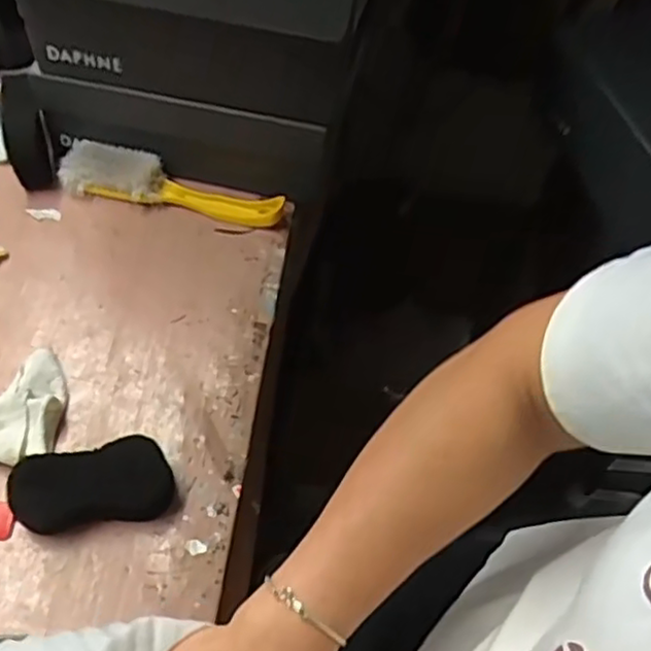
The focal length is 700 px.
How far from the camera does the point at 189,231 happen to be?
2.383ft

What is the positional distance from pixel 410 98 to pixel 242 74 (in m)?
0.37

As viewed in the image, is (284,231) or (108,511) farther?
(284,231)

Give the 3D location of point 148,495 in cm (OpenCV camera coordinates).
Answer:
(-14.3, 13.7, 53.6)

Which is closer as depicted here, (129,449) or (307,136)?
(129,449)

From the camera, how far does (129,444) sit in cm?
53.7

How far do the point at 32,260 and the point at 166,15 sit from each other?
25.0cm

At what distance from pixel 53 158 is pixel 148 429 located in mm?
335

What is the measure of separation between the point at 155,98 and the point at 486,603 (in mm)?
525

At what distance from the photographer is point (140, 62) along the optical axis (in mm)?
651

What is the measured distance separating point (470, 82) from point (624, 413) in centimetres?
76.1

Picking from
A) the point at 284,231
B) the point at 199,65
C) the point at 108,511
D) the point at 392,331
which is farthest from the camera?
the point at 392,331

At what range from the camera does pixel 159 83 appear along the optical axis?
2.194 ft

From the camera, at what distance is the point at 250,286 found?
682 millimetres

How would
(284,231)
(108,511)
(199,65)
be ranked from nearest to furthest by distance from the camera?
(108,511)
(199,65)
(284,231)

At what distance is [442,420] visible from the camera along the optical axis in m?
0.38

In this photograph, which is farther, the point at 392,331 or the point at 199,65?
the point at 392,331

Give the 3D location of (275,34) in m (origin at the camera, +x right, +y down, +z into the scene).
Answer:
(-0.045, -0.219, 0.595)

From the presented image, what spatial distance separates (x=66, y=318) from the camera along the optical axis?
63.7 cm

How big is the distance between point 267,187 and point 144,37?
7.67 inches

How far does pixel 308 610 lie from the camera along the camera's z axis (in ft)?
1.17

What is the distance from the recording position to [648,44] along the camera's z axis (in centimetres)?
99.9

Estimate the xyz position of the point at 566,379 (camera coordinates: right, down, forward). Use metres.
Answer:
(0.108, 0.028, 0.347)
